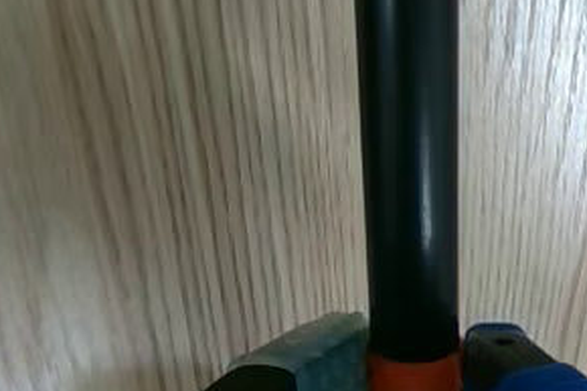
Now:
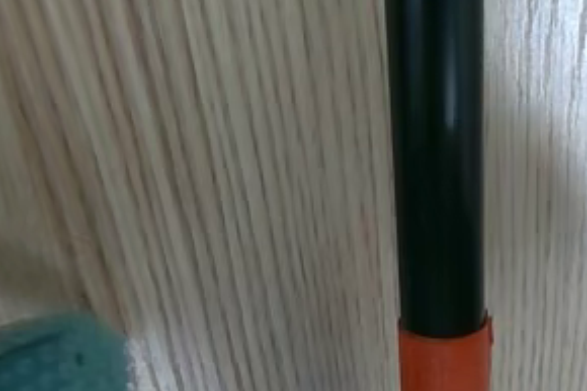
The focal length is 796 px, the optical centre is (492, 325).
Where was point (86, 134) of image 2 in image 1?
[118, 62]
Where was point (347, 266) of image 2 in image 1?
[345, 198]
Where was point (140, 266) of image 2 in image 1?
[159, 188]
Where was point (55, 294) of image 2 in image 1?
[79, 212]
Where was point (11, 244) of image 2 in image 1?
[41, 161]
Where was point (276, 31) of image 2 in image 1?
out of view
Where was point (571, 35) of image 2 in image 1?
out of view
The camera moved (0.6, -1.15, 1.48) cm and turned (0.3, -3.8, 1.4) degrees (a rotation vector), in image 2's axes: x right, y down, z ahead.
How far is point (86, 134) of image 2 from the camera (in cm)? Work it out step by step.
In image 1: (118, 62)
Lens distortion: too large to triangulate
Depth by eye ≈ 10.6 cm
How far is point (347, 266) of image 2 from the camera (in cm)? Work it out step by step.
In image 1: (345, 198)
Lens distortion: small
Without the rotation = (345, 198) rotated by (-0.3, 3.8, -1.4) degrees = (396, 206)
Shift in y = 206 - 266 = -60 px
Pixels from centre = 206 - 325 = -119 px
Depth = (focal length · move down - pixels from centre · move ahead) / shift = (796 · (-1.15) - (-119) · 1.48) / (-60) = (-915.4 - (-176.12)) / (-60) = -739.28 / (-60) = 12.3 cm
